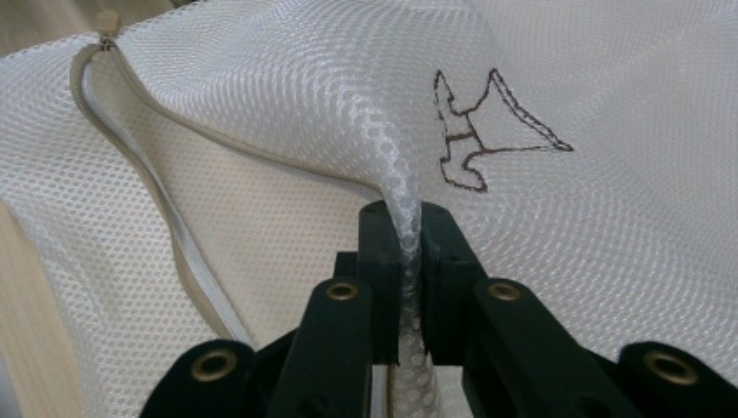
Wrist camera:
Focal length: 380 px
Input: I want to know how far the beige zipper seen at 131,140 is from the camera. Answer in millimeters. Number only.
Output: 199
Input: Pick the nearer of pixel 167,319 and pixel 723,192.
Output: pixel 167,319
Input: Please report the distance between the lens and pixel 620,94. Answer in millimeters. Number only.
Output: 242
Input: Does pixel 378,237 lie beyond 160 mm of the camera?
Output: no
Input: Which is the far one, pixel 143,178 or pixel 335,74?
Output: pixel 143,178
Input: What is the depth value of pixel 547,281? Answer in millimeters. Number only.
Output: 175
